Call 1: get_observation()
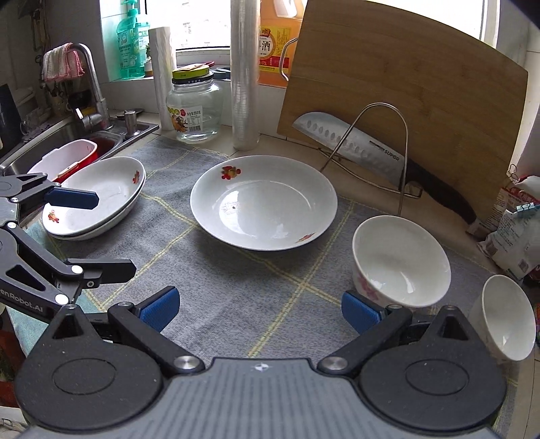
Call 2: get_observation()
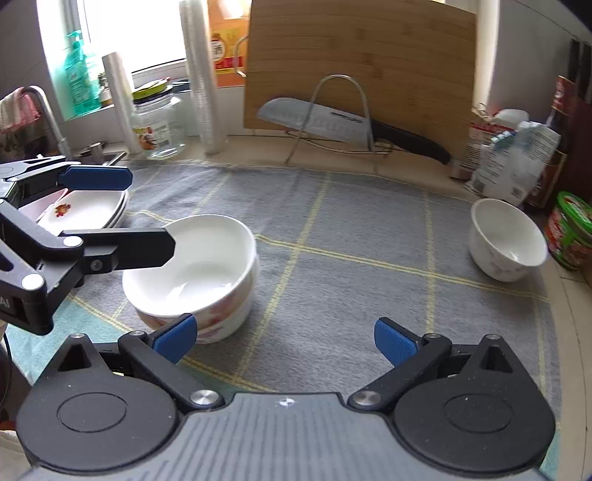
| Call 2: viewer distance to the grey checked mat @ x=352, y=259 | 278 mm |
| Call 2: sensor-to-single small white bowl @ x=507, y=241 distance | 260 mm |
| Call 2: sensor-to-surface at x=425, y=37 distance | 258 mm |
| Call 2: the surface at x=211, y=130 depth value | 438 mm |
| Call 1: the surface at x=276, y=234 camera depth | 288 mm |
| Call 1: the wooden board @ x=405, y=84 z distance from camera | 246 mm |
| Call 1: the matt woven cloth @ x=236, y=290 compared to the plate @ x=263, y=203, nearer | The matt woven cloth |
